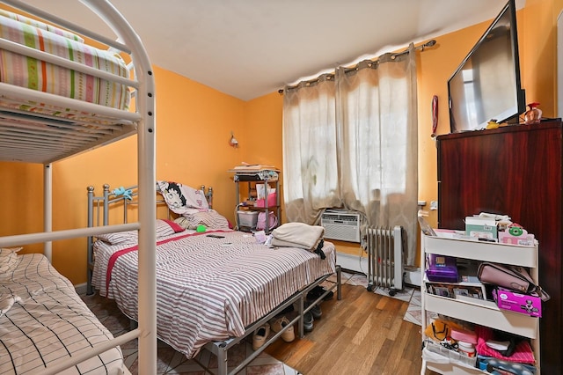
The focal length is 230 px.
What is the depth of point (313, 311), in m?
1.954
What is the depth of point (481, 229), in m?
1.204
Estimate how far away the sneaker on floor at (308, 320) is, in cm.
179.8
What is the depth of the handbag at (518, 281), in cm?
112.5
